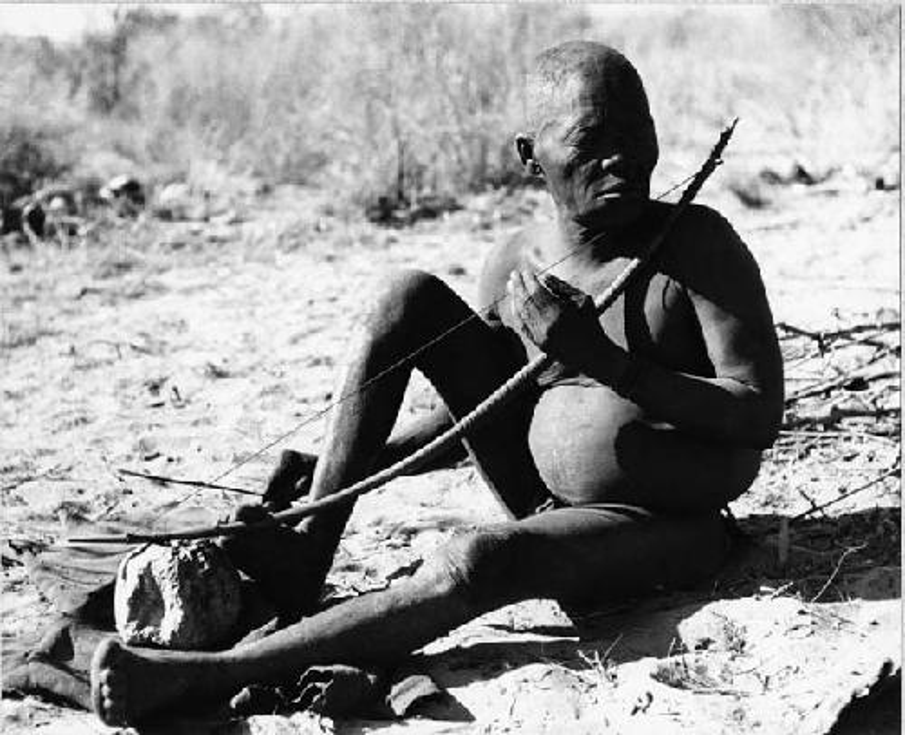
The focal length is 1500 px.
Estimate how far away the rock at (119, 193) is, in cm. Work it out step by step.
Endpoints: (99, 192), (144, 192)
Physical span ≈ 27.3 cm
Apparent span = 144 - 99 = 45 px
Distance from the camera = focal length · physical span / apparent span = 1500 · 27.3 / 45 = 910.0 cm
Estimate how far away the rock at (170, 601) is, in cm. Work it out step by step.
Endpoints: (113, 595), (242, 595)
Physical span ≈ 27.8 cm
Apparent span = 242 - 113 = 129 px
Distance from the camera = focal length · physical span / apparent span = 1500 · 27.8 / 129 = 323.3 cm
